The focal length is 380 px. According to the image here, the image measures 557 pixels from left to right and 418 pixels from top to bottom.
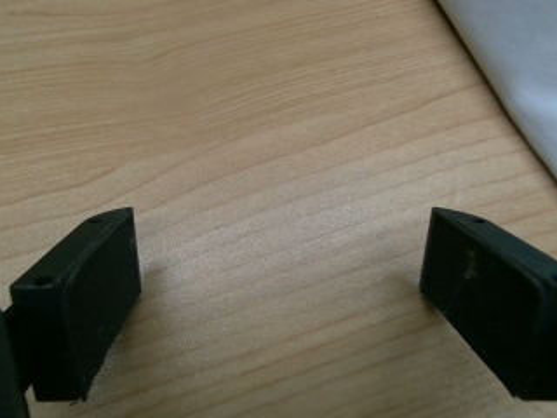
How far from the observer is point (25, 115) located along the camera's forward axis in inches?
4.95

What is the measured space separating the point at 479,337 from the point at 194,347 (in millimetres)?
63

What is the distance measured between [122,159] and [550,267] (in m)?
0.111

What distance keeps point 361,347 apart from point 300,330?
1.6 centimetres

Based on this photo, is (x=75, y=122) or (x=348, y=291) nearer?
(x=348, y=291)

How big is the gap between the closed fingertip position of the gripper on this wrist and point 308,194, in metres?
0.016

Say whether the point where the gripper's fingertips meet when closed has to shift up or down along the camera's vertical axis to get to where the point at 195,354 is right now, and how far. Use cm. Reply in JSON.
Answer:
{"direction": "down", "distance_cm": 2.9}

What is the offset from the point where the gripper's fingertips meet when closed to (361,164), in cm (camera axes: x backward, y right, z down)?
(-0.9, 2.7, -2.2)

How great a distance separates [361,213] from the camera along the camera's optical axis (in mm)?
114

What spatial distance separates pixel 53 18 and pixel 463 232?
174 mm

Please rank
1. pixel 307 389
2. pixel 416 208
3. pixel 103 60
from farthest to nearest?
pixel 103 60 → pixel 416 208 → pixel 307 389

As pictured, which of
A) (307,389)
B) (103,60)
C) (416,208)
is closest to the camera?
(307,389)

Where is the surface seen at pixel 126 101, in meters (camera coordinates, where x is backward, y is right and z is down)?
(-0.130, -0.054, -0.038)

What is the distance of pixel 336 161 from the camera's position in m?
0.122

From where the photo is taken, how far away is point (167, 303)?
0.320 feet

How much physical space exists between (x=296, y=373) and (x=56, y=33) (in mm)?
157

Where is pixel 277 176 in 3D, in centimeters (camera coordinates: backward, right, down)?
(-11.8, -0.1, -1.0)

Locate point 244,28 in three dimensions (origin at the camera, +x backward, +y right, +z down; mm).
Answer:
(-155, -14, -75)

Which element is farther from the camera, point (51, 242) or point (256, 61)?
point (256, 61)

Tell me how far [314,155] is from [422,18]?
0.091 m

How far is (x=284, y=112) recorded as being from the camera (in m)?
0.132

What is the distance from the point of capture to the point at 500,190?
12.1 centimetres

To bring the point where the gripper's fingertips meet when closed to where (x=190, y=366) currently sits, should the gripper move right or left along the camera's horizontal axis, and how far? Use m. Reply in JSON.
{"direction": "left", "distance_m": 0.021}

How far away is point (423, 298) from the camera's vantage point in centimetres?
10.5

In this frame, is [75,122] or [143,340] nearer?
[143,340]

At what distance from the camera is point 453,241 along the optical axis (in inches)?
3.24

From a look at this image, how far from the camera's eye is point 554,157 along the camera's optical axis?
0.410 feet
